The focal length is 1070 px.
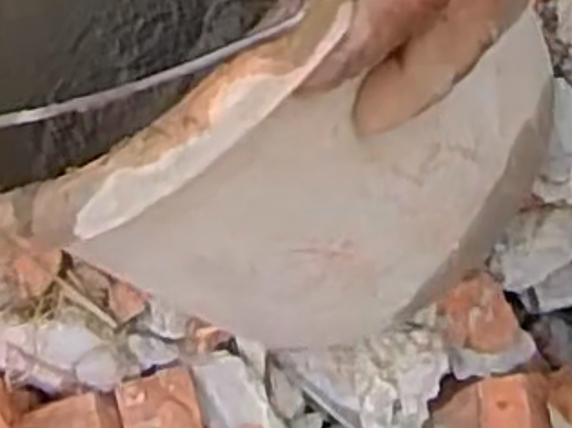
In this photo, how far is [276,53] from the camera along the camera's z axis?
268 millimetres

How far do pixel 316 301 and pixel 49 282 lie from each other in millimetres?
197

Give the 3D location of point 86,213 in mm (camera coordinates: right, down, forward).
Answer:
(-53, 0, 284)

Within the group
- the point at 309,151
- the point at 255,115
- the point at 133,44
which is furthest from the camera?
the point at 133,44

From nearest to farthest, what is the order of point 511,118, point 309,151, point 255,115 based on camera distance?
point 255,115, point 309,151, point 511,118

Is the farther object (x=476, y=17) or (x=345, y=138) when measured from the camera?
(x=345, y=138)

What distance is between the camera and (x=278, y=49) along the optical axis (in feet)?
0.881

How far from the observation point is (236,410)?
21.54 inches

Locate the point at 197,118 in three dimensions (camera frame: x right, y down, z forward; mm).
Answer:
(-23, -24, 272)

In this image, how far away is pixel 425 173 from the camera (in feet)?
1.202

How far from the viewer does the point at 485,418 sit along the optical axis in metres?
0.568

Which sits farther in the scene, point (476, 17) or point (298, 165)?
point (298, 165)

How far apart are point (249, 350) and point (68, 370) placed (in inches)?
3.69

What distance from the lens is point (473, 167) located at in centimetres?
38.5

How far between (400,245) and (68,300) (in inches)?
8.63

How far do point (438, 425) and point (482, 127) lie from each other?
0.729 ft

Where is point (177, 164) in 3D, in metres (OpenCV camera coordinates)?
(-0.028, -0.013, 0.275)

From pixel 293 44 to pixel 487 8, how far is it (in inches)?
2.15

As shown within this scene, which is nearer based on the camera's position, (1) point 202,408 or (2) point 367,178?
(2) point 367,178

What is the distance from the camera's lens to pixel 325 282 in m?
0.383

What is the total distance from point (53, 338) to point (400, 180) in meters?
0.247

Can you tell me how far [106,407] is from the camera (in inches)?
21.40

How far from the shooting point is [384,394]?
1.727ft
